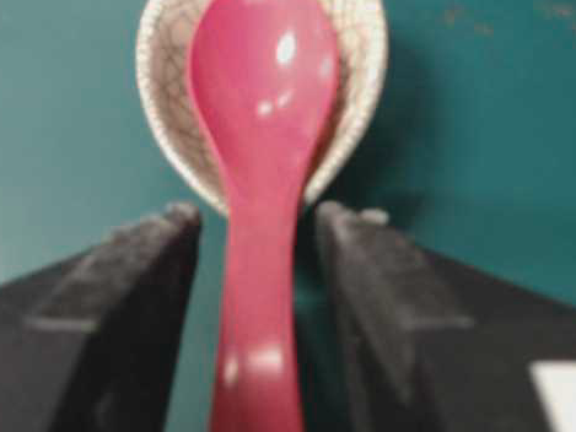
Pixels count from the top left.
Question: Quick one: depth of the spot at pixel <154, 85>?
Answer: 19.7 centimetres

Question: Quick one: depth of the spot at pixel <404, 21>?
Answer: 23.6 centimetres

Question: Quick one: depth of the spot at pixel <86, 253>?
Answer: 12.0 centimetres

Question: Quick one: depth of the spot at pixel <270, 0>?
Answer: 21.1 centimetres

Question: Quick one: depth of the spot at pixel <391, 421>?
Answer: 10.5 centimetres

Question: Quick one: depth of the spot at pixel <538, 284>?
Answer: 19.1 centimetres

